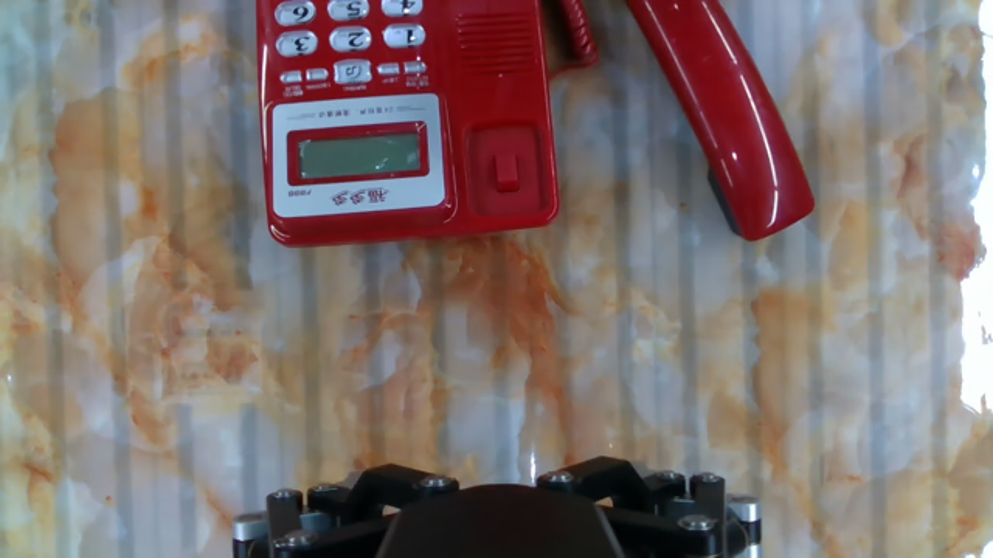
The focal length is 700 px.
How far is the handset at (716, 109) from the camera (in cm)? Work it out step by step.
Physical size ~ 4.8 cm
Opposite edges: (689, 122), (765, 87)
Apparent size = sqrt((765 - 689)**2 + (122 - 87)**2) = 84 px
Depth = focal length * physical size / apparent size = 700 * 4.8 / 84 = 40.0 cm
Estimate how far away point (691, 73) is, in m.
0.405
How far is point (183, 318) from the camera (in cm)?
43.8
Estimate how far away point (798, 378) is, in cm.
44.5
